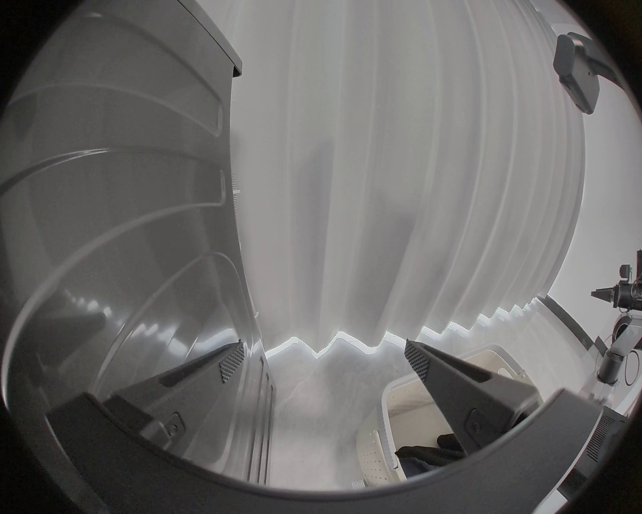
33 inches — is the spot at [299, 381] closer than that to the camera?
Answer:
yep
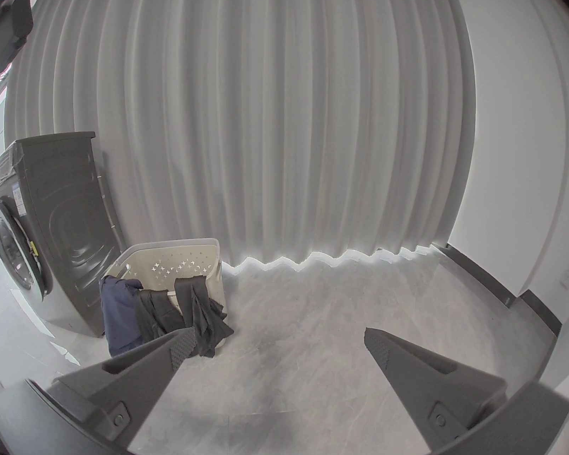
10 inches — is the spot at [345, 78] closer than that to the camera?
Answer:
nope
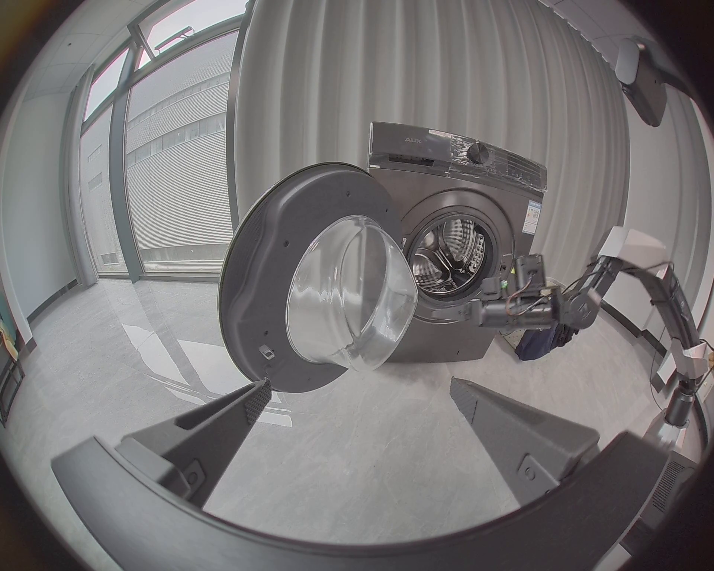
58 inches — is the spot at [367, 395] closer than that to the camera?
Answer:
yep
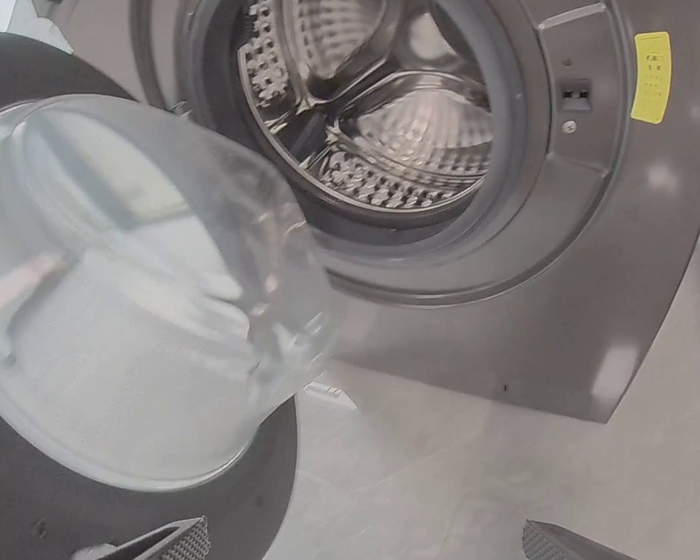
20 inches — is the spot at [585, 261] closer than that to the camera?
Answer:
yep
